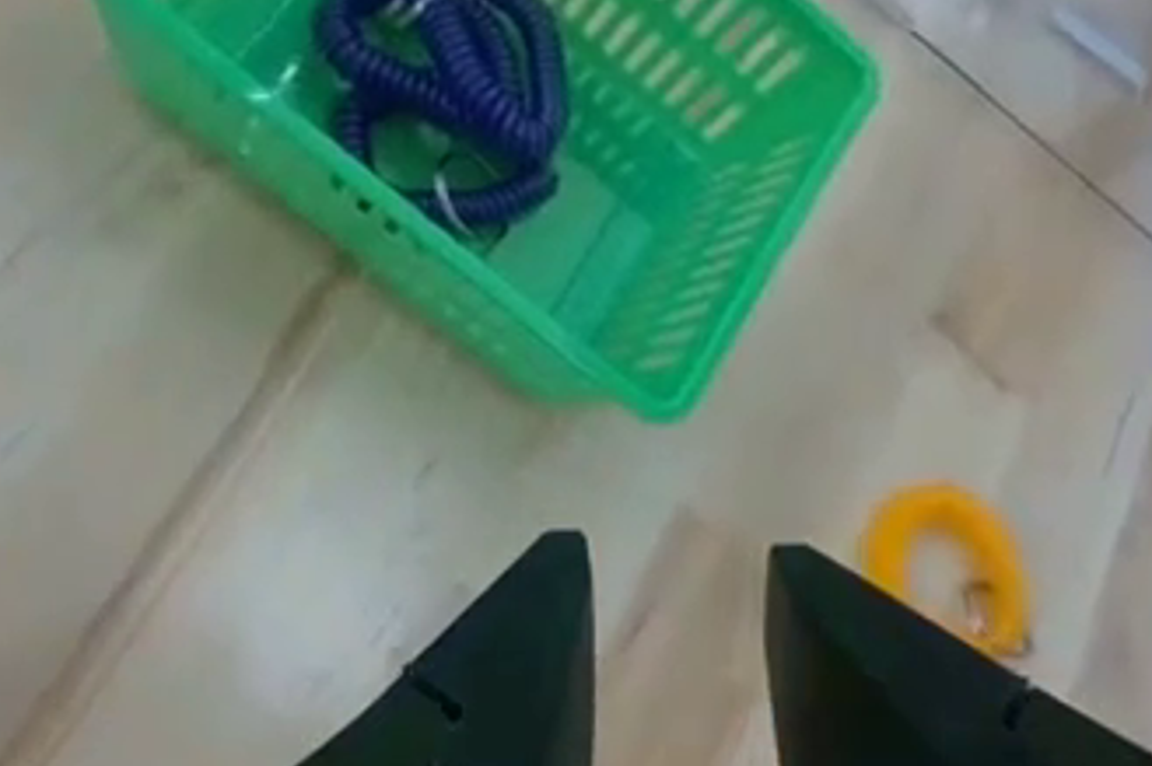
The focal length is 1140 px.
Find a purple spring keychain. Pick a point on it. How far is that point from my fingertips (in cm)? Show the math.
Where the fingertips would meet: pixel (695, 587), depth ≈ 11.0 cm
Purple spring keychain: pixel (439, 64), depth ≈ 27.7 cm
Ahead = object depth - fingertip depth = 27.7 - 11.0 = 16.7 cm
Right of the fingertips ≈ -4.7 cm
Down from the fingertips ≈ -9.9 cm
Distance = √(ahead² + right² + down²) = √(16.7² + (-4.7)² + (-9.9)²) = 20.0 cm
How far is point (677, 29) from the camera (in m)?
0.295
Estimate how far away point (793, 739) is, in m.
0.095
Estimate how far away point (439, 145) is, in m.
0.294
